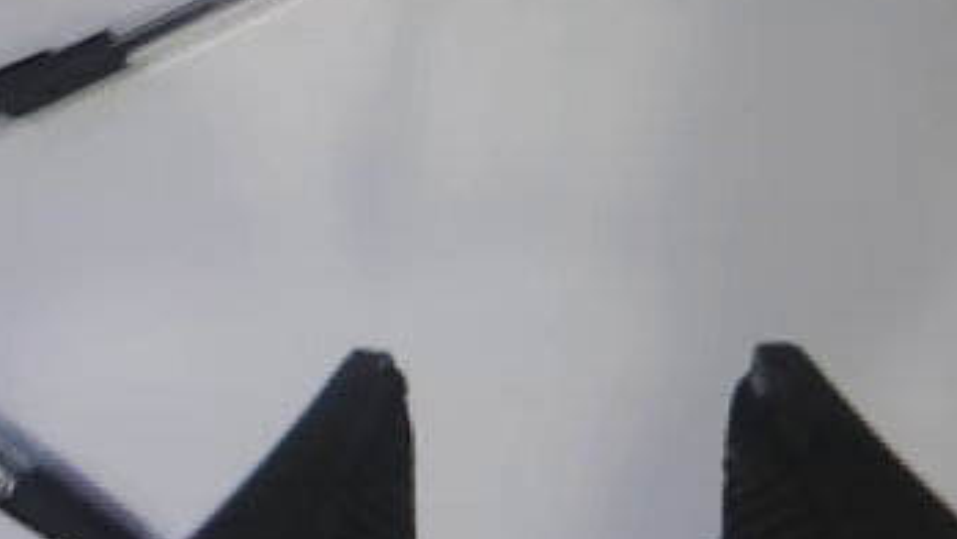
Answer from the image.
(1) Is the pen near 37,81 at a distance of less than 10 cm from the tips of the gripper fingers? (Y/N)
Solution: N.
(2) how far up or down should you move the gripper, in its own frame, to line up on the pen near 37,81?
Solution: Down 5.2 cm.
